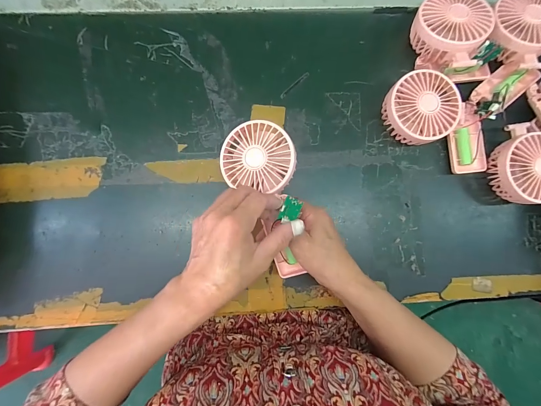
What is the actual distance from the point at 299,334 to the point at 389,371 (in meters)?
0.10

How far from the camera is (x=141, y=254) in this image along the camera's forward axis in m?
0.34

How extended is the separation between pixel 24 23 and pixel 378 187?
508mm

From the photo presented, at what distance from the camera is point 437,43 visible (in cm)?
32.6

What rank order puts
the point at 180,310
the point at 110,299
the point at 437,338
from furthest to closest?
the point at 110,299 > the point at 437,338 > the point at 180,310

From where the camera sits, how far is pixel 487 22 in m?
0.32

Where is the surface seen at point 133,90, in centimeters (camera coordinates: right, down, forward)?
(-17.7, -14.6, 35.1)

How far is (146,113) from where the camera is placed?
34.9 cm

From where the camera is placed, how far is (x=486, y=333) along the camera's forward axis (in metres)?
1.16

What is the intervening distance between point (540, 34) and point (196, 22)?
1.411 feet

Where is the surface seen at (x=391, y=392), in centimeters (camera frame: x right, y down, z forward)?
(10.0, 15.6, 22.3)

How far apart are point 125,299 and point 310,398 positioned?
24.7 cm

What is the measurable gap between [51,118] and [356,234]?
1.380ft

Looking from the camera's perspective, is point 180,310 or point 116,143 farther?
point 116,143

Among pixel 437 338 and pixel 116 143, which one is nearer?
pixel 437 338

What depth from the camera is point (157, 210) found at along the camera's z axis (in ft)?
1.13

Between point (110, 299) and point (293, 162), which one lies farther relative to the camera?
point (110, 299)

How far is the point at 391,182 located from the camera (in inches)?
14.15

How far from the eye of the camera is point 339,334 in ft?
1.15

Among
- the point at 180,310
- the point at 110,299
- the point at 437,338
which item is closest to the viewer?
the point at 180,310

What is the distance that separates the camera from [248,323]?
348 millimetres

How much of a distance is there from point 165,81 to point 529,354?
1679 mm

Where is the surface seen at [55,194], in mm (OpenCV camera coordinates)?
(-270, -11, 341)
